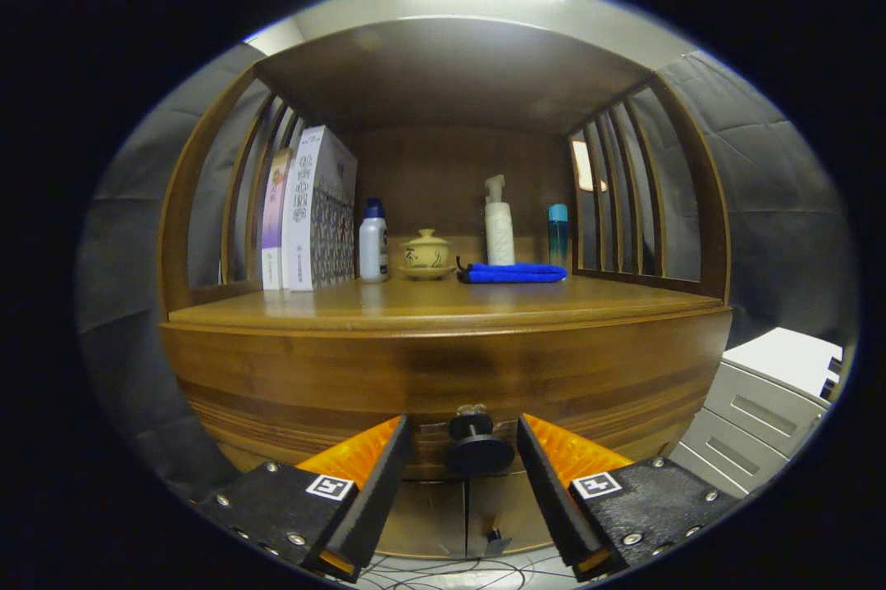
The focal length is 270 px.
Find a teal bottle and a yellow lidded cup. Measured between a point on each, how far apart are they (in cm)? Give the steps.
Teal bottle: at (558, 234), depth ≈ 39.9 cm
Yellow lidded cup: at (426, 252), depth ≈ 35.7 cm
Offset across the image ≈ 20.9 cm
Depth offset = 39.9 − 35.7 = 4.2 cm
Total distance = √(offset across the image² + depth offset²) = √(20.9² + 4.2²) = 21.3 cm
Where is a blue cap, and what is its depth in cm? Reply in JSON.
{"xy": [374, 206], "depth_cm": 33.9}
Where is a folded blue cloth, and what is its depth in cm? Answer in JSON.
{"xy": [513, 274], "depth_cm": 33.0}
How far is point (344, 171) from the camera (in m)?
0.34
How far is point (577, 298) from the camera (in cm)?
20.9
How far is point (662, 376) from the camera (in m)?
0.17
